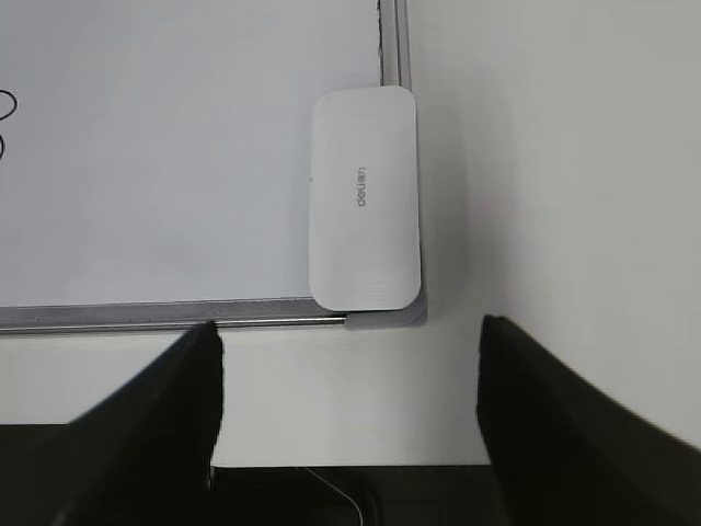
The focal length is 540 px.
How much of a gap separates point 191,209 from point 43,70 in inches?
5.91

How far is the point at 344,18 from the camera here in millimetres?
358

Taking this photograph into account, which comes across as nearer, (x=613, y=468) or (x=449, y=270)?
(x=613, y=468)

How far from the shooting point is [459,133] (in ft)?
1.11

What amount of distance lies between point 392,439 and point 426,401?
28mm

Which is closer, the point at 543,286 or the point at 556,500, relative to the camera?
the point at 556,500

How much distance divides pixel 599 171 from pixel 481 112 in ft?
0.26

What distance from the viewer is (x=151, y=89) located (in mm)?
358

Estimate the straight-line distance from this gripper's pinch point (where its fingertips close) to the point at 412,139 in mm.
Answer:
196

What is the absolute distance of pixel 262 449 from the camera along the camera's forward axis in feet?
1.00

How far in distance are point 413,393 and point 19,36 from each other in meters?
0.36

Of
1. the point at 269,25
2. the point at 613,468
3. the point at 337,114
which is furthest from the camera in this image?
the point at 269,25

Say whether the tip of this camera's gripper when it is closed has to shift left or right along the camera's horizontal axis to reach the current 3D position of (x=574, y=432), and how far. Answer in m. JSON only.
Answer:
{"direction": "right", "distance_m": 0.032}

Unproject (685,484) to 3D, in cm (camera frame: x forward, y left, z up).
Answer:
(6.3, -3.9, -2.8)

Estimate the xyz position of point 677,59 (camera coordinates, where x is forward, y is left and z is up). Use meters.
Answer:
(0.338, -0.202, 0.114)

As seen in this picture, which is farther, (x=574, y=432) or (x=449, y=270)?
(x=449, y=270)

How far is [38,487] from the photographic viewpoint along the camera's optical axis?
0.208 ft

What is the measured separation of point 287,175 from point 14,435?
22.1cm

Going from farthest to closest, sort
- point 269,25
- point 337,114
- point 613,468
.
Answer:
point 269,25 → point 337,114 → point 613,468

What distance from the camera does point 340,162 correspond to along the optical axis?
11.68 inches

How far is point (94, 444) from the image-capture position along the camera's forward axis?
74mm

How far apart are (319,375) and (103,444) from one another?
24.2cm

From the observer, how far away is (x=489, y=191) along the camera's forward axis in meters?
0.33

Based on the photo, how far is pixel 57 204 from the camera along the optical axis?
34.4 centimetres

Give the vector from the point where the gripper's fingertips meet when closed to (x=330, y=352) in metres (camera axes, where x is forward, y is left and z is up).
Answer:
(0.191, 0.012, -0.038)

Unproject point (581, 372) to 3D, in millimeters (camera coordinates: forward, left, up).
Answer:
(300, -126, -71)

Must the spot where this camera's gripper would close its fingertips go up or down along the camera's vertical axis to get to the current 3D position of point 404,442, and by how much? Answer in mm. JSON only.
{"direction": "down", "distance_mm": 85}
